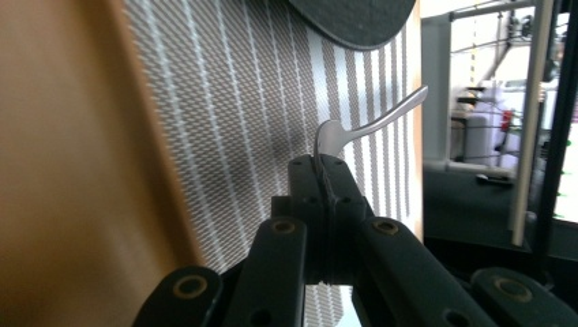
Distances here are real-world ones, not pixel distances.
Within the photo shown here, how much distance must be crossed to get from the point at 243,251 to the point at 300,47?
0.090 meters

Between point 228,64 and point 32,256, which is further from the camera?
point 228,64

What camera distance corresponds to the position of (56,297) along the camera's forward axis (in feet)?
0.234

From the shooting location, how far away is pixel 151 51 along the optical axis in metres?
0.082

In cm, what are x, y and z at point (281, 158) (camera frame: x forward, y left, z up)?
(12.2, 0.3, 0.2)

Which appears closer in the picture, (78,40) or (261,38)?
(78,40)

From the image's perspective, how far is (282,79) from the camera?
0.405ft

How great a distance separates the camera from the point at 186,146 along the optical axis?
0.309 ft

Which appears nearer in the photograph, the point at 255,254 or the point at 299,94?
the point at 255,254

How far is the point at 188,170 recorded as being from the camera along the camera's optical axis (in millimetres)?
96

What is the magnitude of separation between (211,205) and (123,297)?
0.037 m

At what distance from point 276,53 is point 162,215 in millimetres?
74

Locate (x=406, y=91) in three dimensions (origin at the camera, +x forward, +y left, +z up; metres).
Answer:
(0.231, -0.092, 0.056)

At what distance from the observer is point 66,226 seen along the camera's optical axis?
0.232 ft

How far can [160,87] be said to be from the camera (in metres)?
0.085

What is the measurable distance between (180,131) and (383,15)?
140 mm

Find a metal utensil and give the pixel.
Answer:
(398, 108)

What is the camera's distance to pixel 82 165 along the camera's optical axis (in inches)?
2.81
